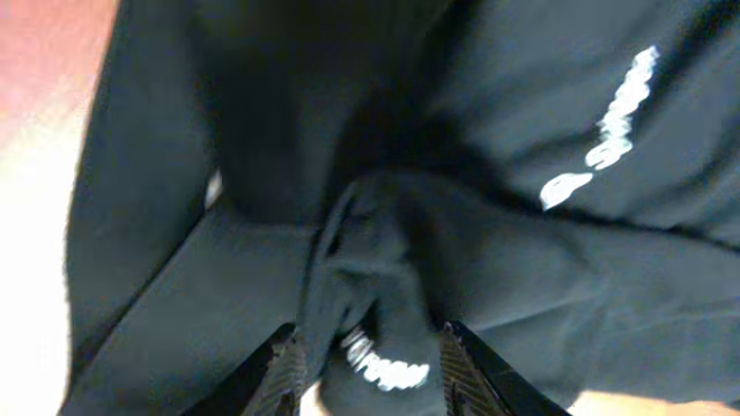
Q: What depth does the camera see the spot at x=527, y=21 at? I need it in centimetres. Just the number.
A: 15.9
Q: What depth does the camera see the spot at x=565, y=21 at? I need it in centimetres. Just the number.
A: 16.4
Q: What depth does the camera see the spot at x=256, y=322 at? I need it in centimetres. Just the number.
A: 15.4
